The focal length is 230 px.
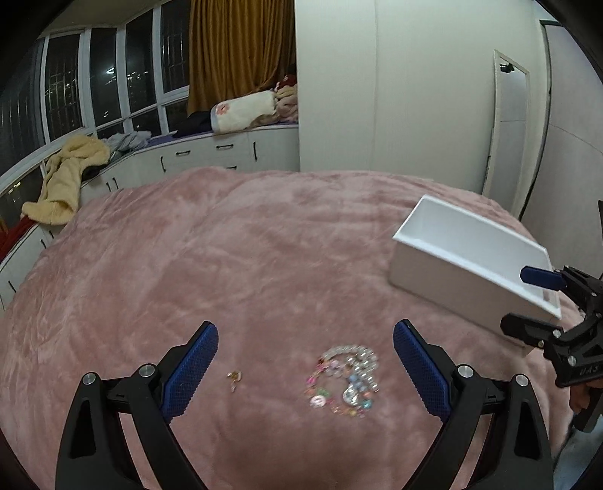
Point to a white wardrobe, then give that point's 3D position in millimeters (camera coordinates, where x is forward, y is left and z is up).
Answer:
(377, 87), at (901, -375, 884)

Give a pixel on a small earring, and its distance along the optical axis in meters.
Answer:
[234,376], 0.242 meters

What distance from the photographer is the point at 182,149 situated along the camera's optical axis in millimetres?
1414

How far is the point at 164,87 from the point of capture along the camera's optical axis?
1.49 meters

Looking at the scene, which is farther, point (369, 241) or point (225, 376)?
point (369, 241)

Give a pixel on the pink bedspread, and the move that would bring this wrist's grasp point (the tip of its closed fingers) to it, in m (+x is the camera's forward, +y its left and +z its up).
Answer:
(226, 264), offset (0.243, 0.130, 0.027)

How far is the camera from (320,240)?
0.43 metres

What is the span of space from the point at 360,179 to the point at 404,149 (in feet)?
2.49

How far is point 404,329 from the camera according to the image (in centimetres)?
9.8

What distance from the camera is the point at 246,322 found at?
0.981 feet

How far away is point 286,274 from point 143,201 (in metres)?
0.47

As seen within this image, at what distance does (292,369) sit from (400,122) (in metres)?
1.28

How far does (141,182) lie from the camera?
1547mm

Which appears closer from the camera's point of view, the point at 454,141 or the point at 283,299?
the point at 283,299

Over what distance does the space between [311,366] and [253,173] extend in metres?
0.62

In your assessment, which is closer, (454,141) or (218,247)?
(218,247)

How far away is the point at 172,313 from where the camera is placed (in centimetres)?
28.6

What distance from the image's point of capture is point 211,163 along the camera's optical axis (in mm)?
1488

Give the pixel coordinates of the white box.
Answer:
(471, 260)

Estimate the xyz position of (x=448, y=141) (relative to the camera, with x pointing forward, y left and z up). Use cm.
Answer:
(104.3, -85.2, 70.1)

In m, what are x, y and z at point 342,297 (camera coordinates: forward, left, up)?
(0.333, -0.056, -0.056)
